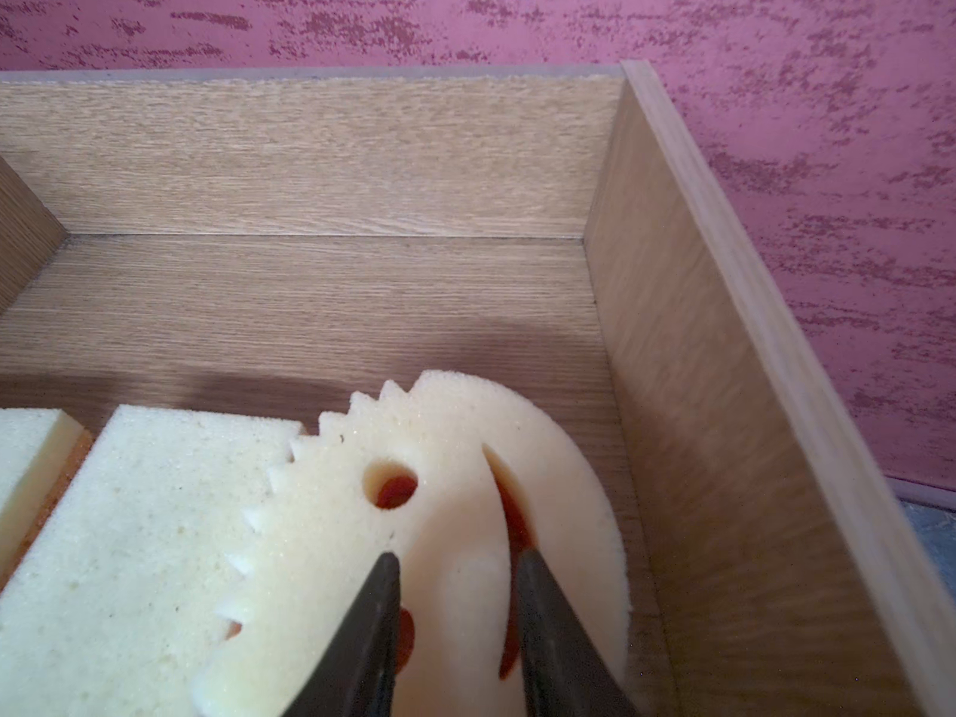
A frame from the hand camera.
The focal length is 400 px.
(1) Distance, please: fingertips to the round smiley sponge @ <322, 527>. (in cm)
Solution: 3.4
